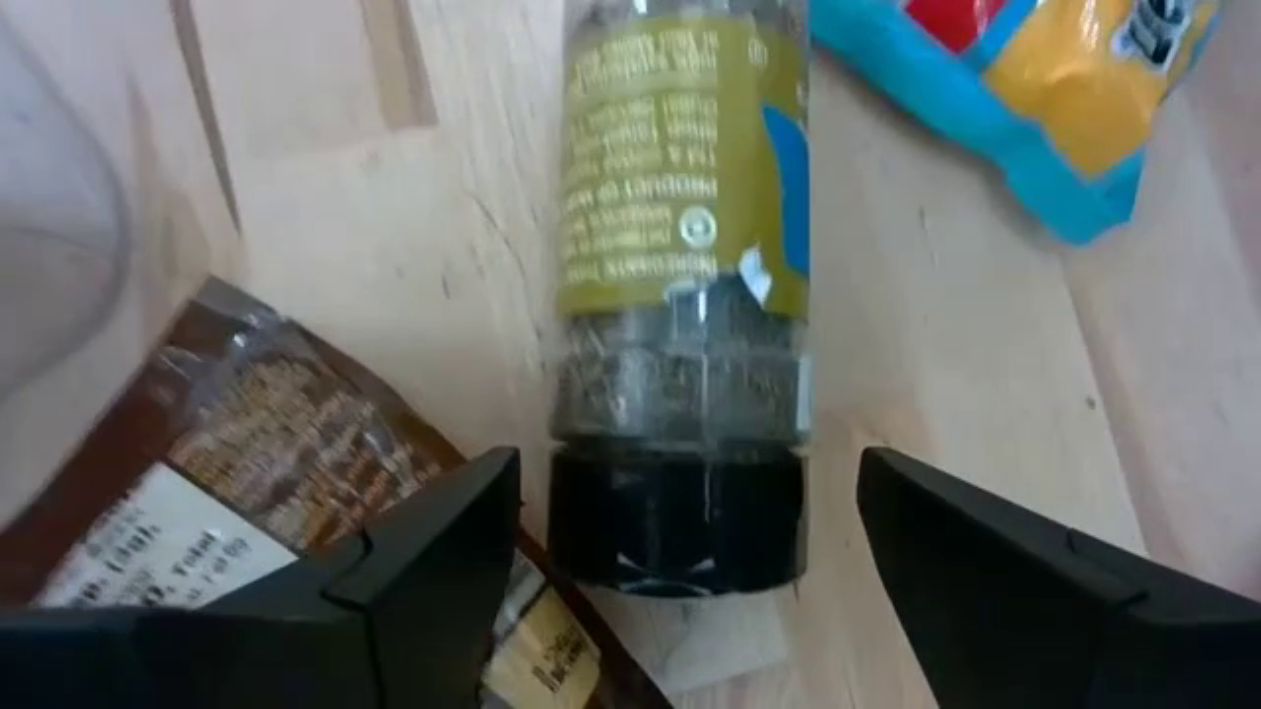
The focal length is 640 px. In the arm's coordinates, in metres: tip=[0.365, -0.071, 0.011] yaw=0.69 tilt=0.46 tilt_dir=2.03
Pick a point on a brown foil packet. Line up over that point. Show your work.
Brown foil packet: pixel (239, 463)
Spot straight below the gripper: (695, 471)
Offset right in the picture ≈ -0.080 m
Offset up in the picture ≈ 0.001 m
Picture right, in the arm's axes = (cos(yaw), sin(yaw)) = (cos(0.69), sin(0.69)) = (0.771, 0.637)
Picture up, in the arm's axes = (-sin(yaw), cos(yaw)) = (-0.637, 0.771)
Move = offset right × picture right + offset up × picture up = -0.080 × (0.771, 0.637) + 0.001 × (-0.637, 0.771) = (-0.062, -0.050) m
Goal = tip + move = (0.365, -0.071) + (-0.062, -0.050) = (0.303, -0.121) m
Distance to move = √((-0.062)² + (-0.050)²) = 0.080 m
Lined up before moving (within 0.02 m)? 0.080 ≥ 0.02, so no
